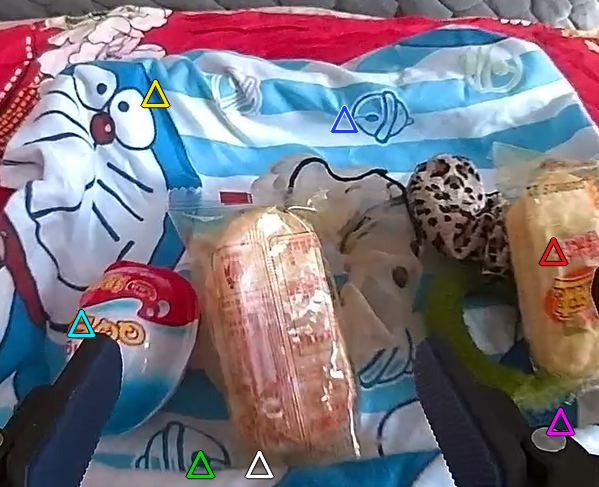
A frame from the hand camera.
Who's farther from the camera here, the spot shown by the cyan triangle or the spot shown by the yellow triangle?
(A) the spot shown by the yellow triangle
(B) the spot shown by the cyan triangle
A
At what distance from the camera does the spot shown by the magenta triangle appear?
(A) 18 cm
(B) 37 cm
A
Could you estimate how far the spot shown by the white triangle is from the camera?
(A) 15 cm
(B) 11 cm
A
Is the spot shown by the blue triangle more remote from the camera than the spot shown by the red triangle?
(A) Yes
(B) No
A
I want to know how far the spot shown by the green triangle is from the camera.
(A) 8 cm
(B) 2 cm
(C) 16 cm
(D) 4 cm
C
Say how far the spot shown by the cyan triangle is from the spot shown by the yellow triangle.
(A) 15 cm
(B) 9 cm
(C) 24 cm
A
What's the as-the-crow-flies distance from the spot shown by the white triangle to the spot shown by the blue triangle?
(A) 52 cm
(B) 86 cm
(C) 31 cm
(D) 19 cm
D
